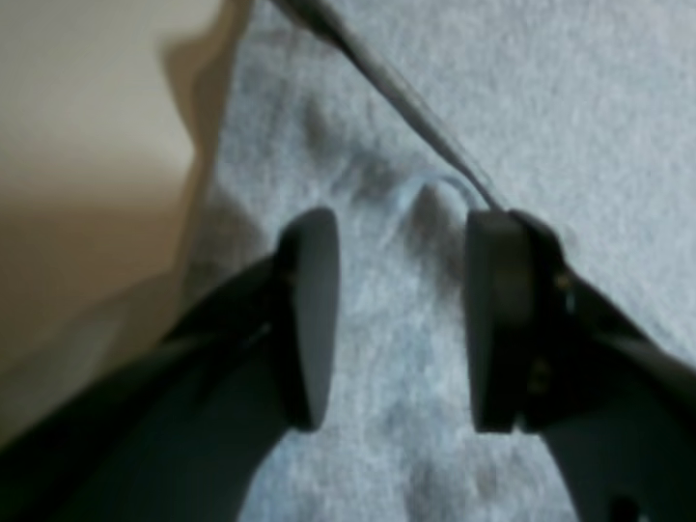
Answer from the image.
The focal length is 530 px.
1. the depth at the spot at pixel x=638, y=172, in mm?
218 mm
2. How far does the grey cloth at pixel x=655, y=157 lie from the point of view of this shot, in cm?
22.3 cm
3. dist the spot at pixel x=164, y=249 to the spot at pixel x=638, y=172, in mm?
194 mm
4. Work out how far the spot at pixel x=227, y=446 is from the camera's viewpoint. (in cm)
8.4 cm
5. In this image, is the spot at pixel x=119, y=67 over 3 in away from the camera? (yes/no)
yes
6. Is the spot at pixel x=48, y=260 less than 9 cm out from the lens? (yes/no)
no
